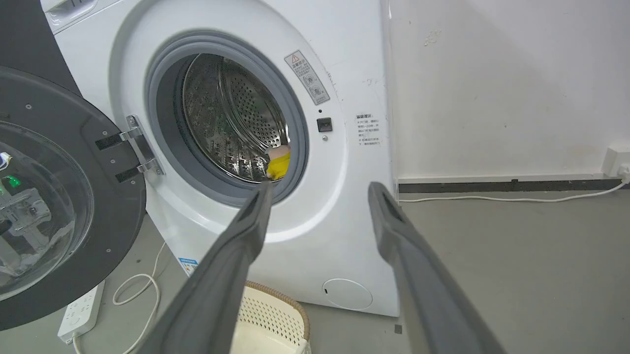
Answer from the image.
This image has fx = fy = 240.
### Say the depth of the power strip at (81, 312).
Around 70.4 centimeters.

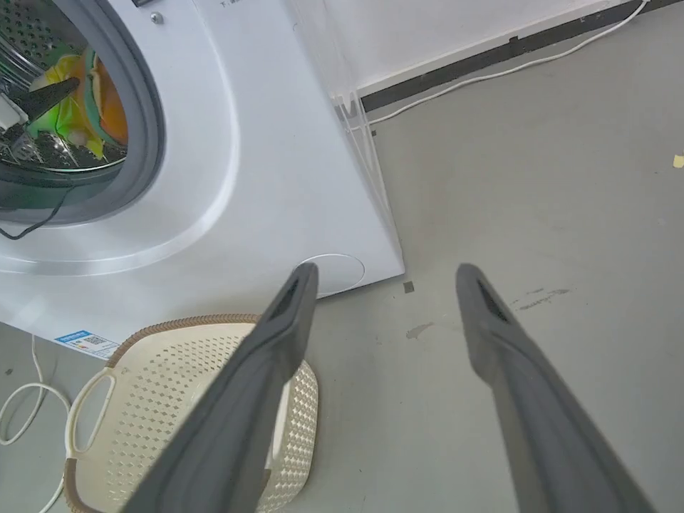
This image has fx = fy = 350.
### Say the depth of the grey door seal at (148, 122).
Around 34.5 centimeters.

